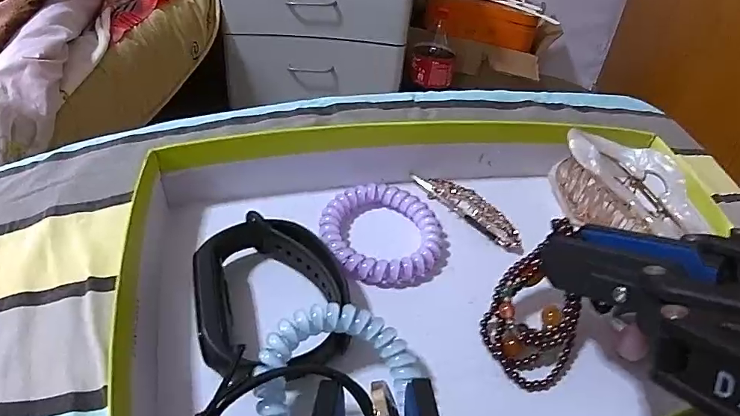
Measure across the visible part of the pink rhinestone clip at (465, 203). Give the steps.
Physical size ≈ 5.3 cm
Opposite edges: (428, 178), (522, 242)
Apparent size = √((522 - 428)² + (242 - 178)²) = 114 px
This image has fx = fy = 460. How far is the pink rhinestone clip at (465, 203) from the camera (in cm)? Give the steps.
Distance from the camera = focal length × physical size / apparent size = 460 × 5.3 / 114 = 21.4 cm
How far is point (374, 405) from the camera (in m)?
0.127
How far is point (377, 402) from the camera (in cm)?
12.8
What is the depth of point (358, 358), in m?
0.159
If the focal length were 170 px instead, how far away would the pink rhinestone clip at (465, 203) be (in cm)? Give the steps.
Distance from the camera = focal length × physical size / apparent size = 170 × 5.3 / 114 = 7.9 cm
